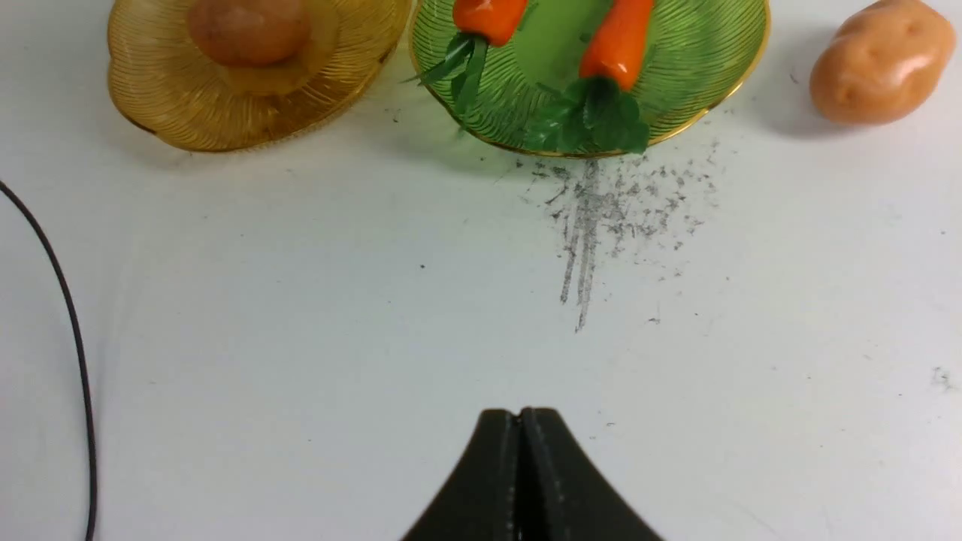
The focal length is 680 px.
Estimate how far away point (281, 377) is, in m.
0.463
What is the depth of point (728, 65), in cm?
46.6
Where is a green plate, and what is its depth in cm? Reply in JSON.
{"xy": [706, 32], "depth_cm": 48.8}
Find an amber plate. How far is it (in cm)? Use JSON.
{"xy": [219, 110], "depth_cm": 54.4}
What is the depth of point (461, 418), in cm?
43.2
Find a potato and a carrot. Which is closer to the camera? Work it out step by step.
Potato: pixel (883, 61), depth ≈ 40.3 cm
Carrot: pixel (612, 58), depth ≈ 45.7 cm
Comparison: 40.3 < 45.7
Answer: potato
